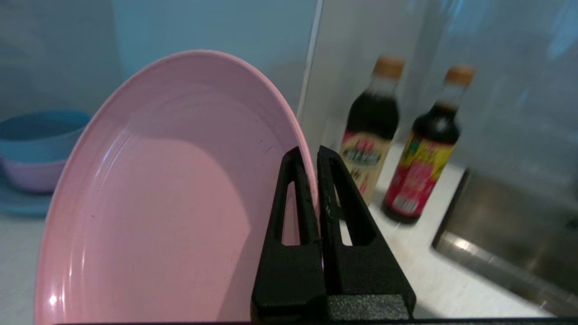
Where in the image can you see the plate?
(149, 189)

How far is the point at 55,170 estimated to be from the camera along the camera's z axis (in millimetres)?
386
